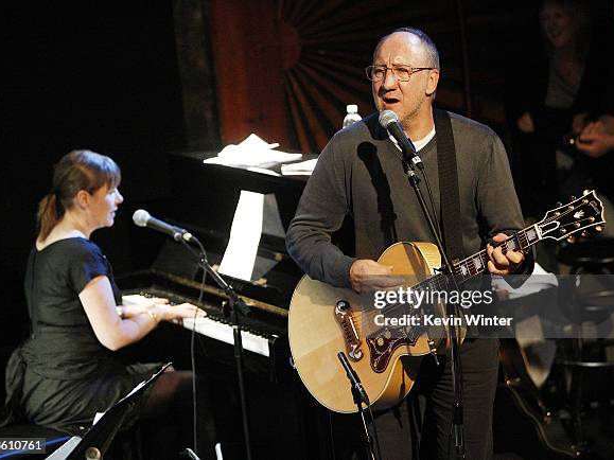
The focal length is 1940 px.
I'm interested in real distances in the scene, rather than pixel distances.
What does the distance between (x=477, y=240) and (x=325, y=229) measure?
31.1 inches

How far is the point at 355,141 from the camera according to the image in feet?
24.2

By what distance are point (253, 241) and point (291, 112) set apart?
16.9ft

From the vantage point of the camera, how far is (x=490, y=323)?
7.20 m

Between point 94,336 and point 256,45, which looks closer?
point 94,336

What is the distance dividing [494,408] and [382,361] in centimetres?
215

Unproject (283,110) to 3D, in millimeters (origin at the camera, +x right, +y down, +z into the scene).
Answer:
(-178, -912, 14843)

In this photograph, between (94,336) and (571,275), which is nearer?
(94,336)

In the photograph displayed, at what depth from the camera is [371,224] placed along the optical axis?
7.36 m

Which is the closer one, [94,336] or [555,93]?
[94,336]

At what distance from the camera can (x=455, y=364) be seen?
6.65 meters

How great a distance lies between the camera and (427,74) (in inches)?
282

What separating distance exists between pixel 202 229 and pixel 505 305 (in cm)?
320

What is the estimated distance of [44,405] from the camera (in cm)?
940

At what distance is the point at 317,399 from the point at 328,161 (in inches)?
38.8

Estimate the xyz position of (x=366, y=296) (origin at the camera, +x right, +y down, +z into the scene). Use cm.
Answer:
(23, 26, 756)

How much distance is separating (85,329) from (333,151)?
8.35ft

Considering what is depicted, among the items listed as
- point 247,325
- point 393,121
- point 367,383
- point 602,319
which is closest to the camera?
point 393,121

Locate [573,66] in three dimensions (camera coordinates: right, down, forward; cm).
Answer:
(161, -99, 1173)

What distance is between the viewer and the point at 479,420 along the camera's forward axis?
719cm

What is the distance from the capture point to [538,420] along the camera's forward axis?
31.6 feet

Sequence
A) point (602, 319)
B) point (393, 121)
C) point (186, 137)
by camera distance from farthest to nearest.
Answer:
point (186, 137) → point (602, 319) → point (393, 121)

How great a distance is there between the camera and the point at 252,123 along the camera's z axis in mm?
15148
